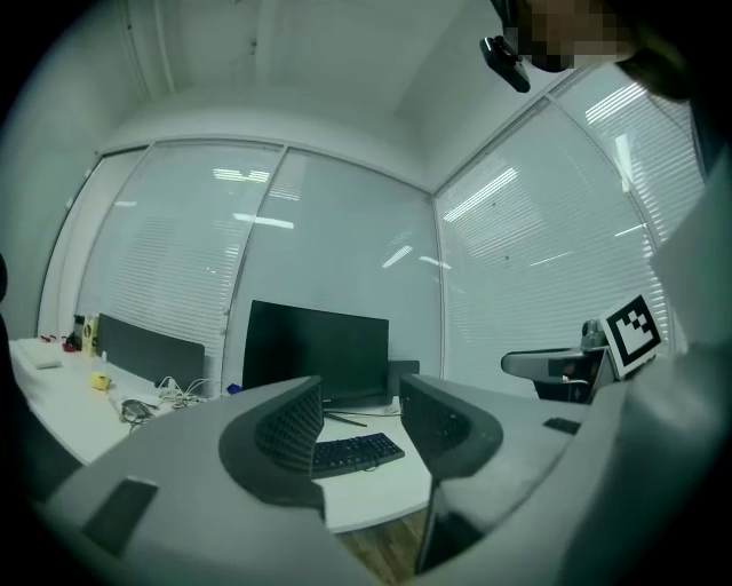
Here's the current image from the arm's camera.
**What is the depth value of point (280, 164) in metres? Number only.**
0.955

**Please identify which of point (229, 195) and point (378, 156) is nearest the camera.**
point (229, 195)

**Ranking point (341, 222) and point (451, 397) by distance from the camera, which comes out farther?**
point (341, 222)

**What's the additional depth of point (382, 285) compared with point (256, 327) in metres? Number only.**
0.485

